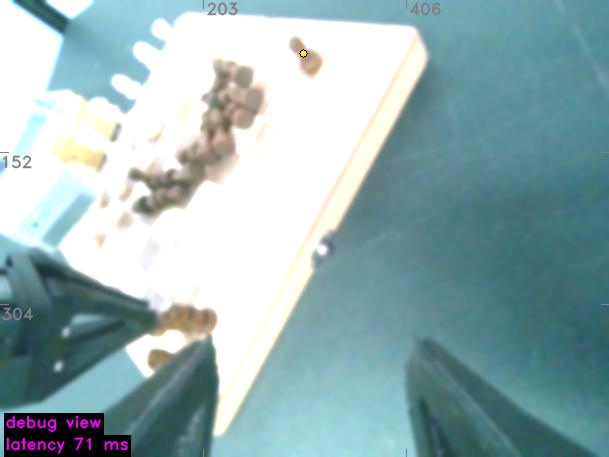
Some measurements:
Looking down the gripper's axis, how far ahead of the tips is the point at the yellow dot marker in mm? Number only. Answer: 202
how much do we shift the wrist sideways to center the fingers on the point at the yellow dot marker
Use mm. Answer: left 5
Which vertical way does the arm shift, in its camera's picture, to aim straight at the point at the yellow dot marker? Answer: up
